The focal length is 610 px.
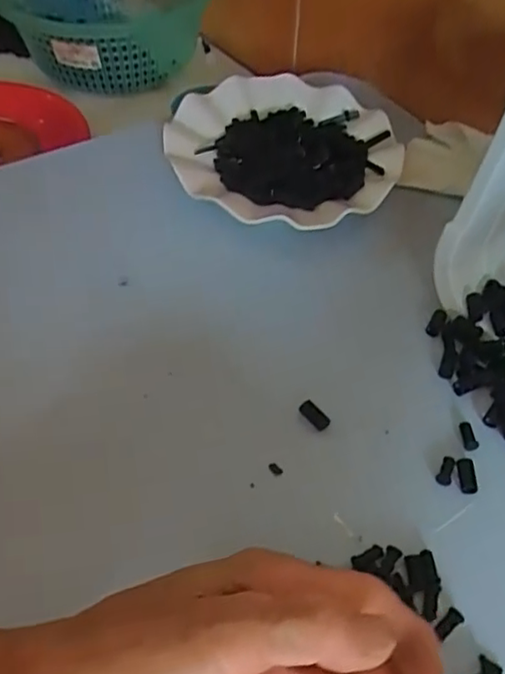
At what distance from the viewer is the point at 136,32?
24.71 inches

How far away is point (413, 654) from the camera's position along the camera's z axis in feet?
0.687

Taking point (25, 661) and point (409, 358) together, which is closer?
point (25, 661)

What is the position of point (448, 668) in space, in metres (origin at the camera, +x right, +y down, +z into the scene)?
(0.088, 0.148, 0.266)

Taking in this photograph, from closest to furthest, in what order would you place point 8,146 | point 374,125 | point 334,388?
point 334,388 < point 374,125 < point 8,146

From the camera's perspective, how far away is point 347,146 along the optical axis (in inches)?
19.24

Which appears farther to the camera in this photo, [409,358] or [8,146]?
[8,146]

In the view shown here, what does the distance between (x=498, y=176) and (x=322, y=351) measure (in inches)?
5.56

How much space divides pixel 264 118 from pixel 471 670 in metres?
0.415

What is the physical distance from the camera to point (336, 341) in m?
0.370

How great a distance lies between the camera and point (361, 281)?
40.8cm

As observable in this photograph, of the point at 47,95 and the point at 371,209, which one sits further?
the point at 47,95

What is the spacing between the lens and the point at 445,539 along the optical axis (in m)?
0.307

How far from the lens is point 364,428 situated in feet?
1.132

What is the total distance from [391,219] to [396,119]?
148 mm

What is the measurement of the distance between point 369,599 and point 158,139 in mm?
347

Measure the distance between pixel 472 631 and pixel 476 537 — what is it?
48 mm

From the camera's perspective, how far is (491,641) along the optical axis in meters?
0.276

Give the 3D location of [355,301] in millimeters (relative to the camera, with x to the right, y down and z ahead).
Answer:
(67, -23, 396)

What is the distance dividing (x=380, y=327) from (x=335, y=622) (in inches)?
8.62

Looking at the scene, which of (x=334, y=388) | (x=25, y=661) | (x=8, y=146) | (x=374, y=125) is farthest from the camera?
(x=8, y=146)

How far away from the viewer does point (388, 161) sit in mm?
467

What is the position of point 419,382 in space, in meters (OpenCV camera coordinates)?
(0.101, 0.028, 0.364)
